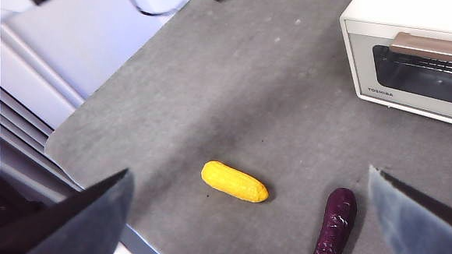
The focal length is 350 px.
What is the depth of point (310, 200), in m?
0.55
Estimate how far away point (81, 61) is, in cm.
151.1
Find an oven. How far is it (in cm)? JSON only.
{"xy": [425, 25], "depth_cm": 41.7}
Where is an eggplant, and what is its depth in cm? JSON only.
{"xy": [333, 231], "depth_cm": 46.8}
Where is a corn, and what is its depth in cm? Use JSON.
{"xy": [234, 182], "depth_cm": 57.2}
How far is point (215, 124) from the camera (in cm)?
72.3
